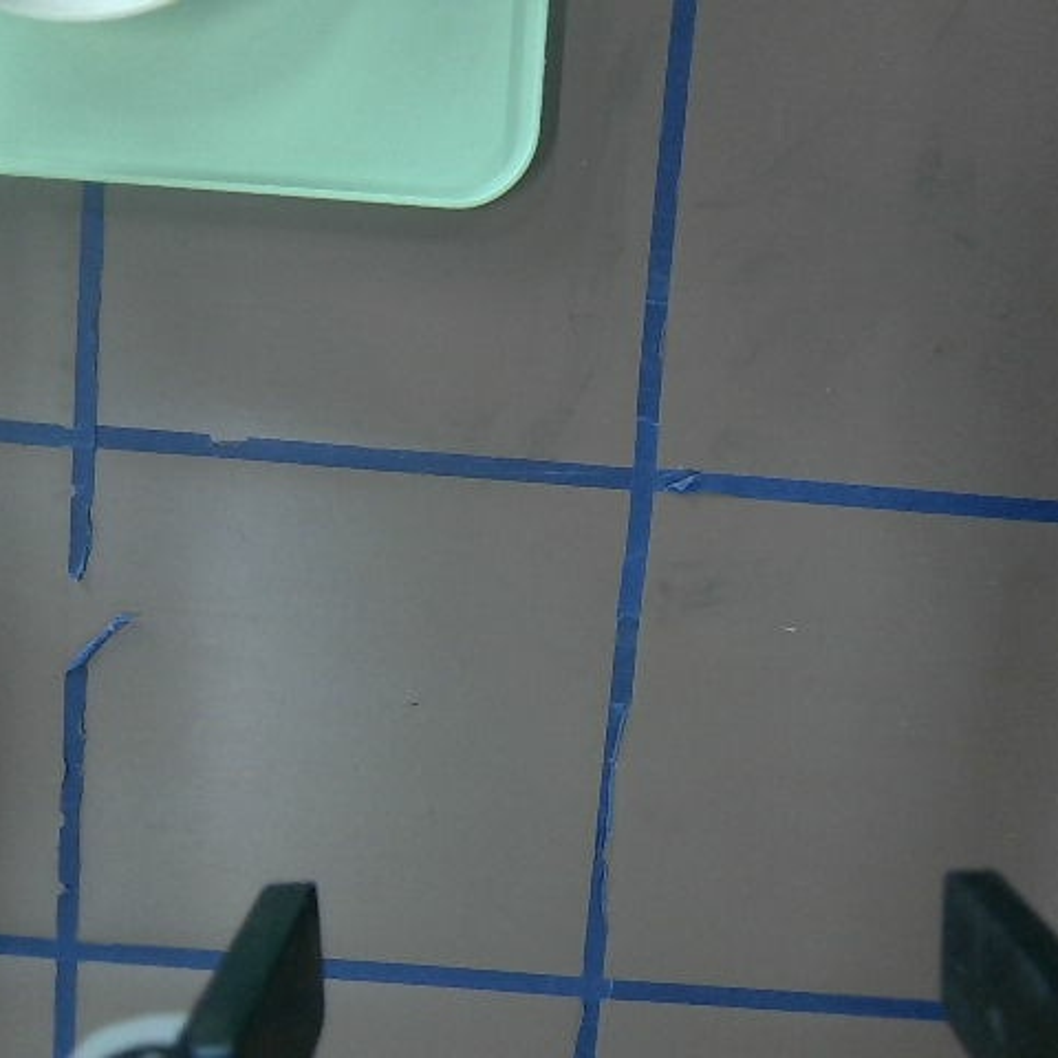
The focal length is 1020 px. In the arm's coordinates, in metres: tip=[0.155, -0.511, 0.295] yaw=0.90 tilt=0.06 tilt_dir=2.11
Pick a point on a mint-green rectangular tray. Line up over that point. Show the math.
Mint-green rectangular tray: at (375, 100)
Spot straight below the gripper: (569, 628)
Gap right in the picture ≈ -0.076 m
Gap up in the picture ≈ 0.226 m
Picture right, in the arm's axes = (cos(yaw), sin(yaw)) = (cos(0.90), sin(0.90)) = (0.622, 0.783)
Picture up, in the arm's axes = (-sin(yaw), cos(yaw)) = (-0.783, 0.622)
Move = gap right × picture right + gap up × picture up = -0.076 × (0.622, 0.783) + 0.226 × (-0.783, 0.622) = (-0.224, 0.081) m
Goal = tip + move = (0.155, -0.511) + (-0.224, 0.081) = (-0.069, -0.430) m
Distance to move = √((-0.224)² + 0.081²) = 0.238 m
Lined up before the move (within 0.02 m)? 0.238 ≥ 0.02, so no
